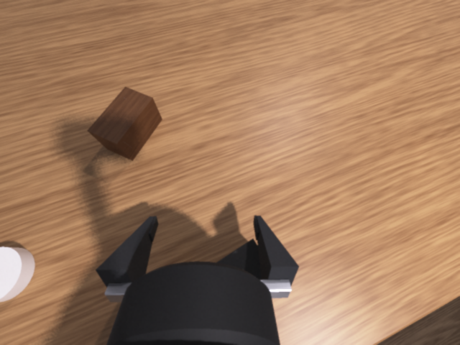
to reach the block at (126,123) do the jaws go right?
No

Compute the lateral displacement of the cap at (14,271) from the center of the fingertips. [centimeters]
14.2 left

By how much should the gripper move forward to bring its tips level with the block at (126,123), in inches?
2.9

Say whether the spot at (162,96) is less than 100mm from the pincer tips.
No

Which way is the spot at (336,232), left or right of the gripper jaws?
right

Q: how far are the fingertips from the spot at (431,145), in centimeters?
24.7

